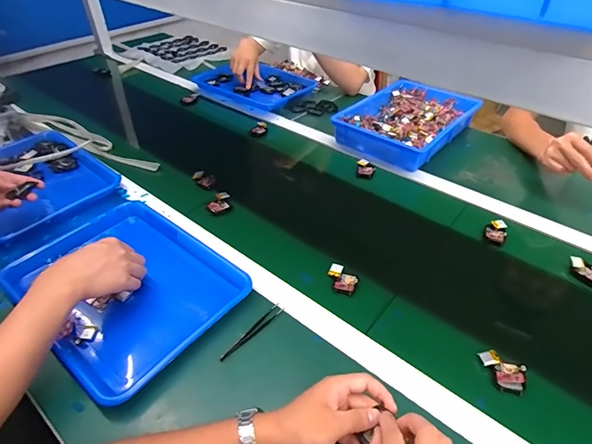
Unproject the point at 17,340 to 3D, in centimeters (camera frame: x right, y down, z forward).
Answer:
(-30.4, 12.9, 42.2)

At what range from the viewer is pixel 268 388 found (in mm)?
500

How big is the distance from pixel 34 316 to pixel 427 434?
0.435m

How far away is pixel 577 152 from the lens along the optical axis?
2.298 ft

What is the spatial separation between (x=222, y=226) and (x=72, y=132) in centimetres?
51.9

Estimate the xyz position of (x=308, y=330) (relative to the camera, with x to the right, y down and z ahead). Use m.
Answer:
(0.018, 0.153, 0.544)

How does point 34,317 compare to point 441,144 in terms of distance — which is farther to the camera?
point 441,144

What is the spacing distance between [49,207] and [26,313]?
0.354 metres

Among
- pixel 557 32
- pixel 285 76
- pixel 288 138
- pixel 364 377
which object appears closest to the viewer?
pixel 557 32

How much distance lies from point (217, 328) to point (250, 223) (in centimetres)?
23.8

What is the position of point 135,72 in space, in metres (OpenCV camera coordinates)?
(-0.538, -0.505, 1.299)

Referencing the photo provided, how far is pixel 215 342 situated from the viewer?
0.513m

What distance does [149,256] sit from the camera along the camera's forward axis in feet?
2.094

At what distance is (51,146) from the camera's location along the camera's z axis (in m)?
0.841

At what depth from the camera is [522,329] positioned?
1.125m

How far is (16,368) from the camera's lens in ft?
1.380

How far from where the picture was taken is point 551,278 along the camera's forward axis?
1.057 metres

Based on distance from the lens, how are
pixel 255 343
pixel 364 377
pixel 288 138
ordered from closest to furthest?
pixel 364 377 < pixel 255 343 < pixel 288 138

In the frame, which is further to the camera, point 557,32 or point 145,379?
point 145,379

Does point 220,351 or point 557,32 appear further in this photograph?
point 220,351

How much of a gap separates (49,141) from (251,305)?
2.111 feet

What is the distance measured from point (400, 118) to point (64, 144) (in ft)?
2.580

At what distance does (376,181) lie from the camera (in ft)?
2.672
